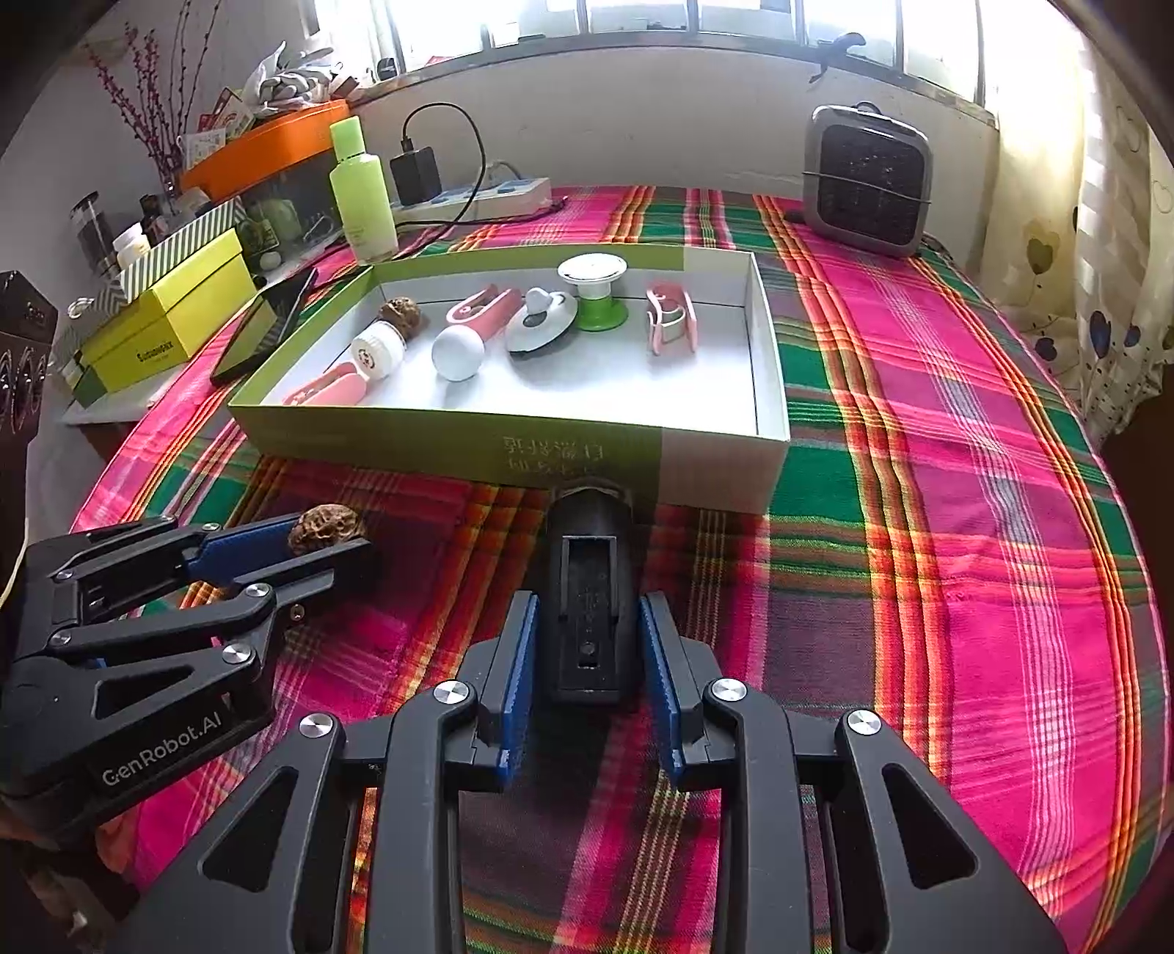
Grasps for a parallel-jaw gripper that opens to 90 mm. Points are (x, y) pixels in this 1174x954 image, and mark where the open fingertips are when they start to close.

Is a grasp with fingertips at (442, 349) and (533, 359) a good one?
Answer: No

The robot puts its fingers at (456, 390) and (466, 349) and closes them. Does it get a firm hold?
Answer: Yes

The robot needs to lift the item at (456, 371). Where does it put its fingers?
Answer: [[418, 367], [509, 378]]

